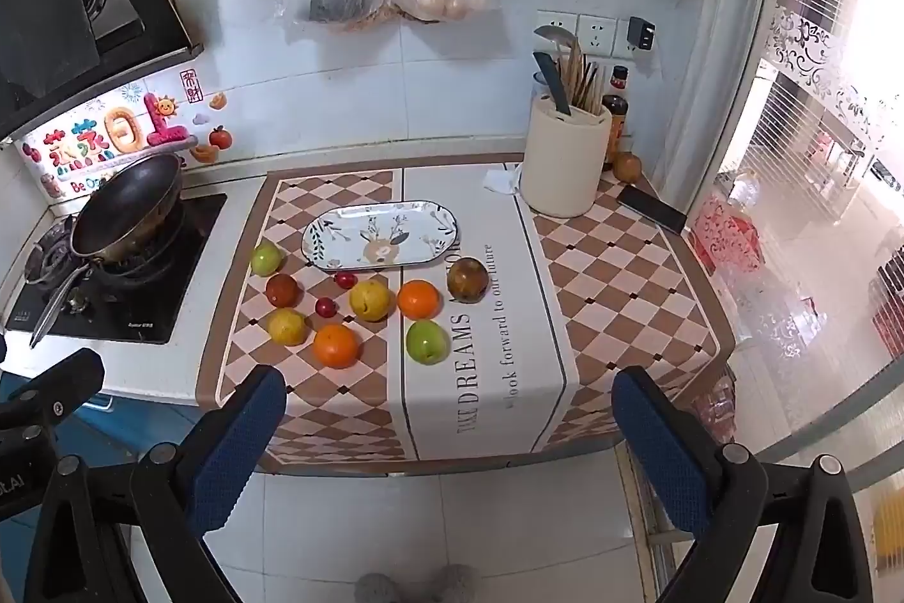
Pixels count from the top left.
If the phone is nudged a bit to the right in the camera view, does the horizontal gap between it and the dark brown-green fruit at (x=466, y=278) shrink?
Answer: no
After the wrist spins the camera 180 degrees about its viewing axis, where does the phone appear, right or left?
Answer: left
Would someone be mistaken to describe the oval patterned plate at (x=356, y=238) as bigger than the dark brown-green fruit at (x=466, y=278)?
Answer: no
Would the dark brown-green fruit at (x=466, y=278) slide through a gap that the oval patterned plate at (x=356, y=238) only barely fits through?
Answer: yes
